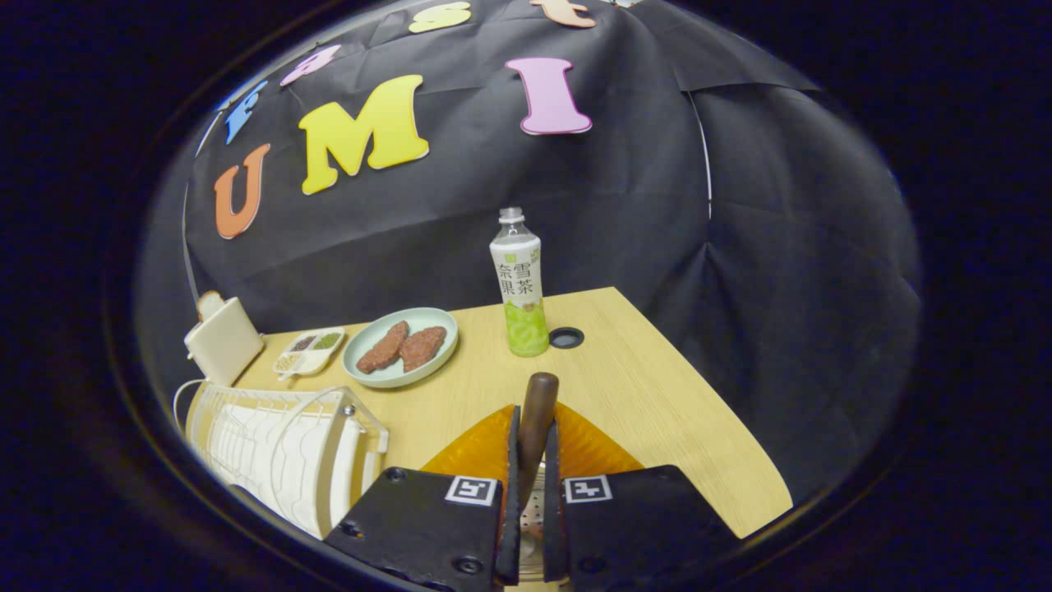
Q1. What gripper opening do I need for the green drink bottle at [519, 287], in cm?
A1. 4.6 cm wide.

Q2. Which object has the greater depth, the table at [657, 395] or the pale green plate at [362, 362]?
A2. The pale green plate is the more distant one.

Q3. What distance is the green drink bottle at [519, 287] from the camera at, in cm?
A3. I'd estimate 28.3 cm.

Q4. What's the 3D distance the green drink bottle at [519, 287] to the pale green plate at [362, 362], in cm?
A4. Around 27.1 cm.

